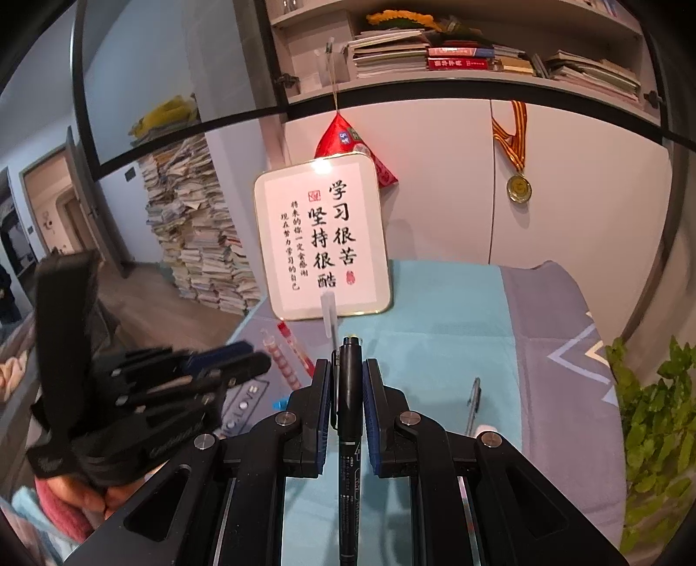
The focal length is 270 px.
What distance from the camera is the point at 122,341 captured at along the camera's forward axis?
3.520 ft

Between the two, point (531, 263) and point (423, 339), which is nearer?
point (423, 339)

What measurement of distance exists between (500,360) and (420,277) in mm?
212

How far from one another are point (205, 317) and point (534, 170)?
1.595 m

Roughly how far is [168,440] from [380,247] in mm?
345

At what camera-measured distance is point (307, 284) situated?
15.98 inches

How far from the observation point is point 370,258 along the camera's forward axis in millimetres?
384

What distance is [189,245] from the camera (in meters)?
1.207

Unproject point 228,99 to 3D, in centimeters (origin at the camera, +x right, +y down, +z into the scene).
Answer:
(-31.1, -52.3, 51.8)

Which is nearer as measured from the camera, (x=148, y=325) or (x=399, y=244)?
(x=399, y=244)

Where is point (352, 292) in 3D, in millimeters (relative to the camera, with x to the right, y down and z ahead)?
(10, -8, 399)

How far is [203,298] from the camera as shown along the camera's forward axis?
1.443 metres

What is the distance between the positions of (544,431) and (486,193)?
19.83 inches

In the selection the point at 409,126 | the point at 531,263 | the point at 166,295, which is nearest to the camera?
the point at 409,126

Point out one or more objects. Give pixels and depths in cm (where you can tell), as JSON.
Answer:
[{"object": "black marker pen", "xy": [349, 418], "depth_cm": 10.2}, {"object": "green plant", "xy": [657, 418]}]

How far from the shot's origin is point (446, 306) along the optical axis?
1.268 ft

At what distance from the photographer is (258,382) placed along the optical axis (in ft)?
1.108

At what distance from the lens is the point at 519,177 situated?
445 millimetres
